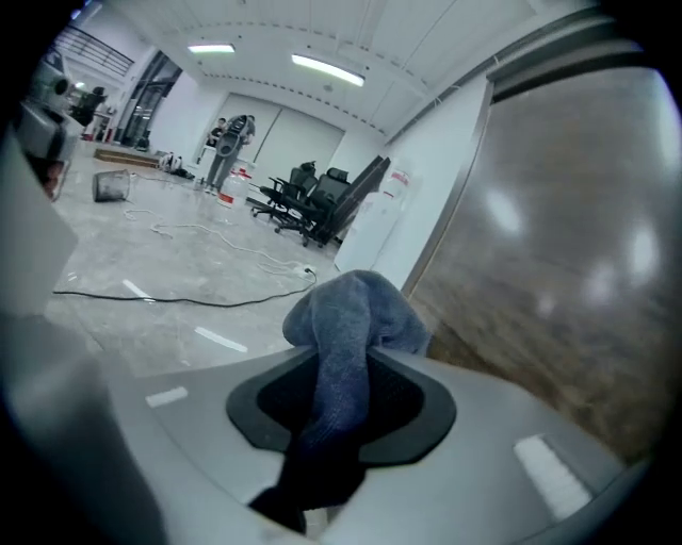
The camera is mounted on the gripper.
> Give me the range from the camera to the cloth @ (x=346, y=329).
Maybe 0.10 meters.
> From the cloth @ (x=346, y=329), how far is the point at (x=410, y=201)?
Best guess: 1.52 meters.
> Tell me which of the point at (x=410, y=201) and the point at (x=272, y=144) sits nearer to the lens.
The point at (x=410, y=201) is in front.
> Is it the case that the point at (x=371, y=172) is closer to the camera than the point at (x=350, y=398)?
no
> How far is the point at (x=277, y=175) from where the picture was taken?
It's 3.16 meters away.
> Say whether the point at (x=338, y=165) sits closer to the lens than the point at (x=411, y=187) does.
no
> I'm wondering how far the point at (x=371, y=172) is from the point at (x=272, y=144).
My estimate is 2.64 meters.
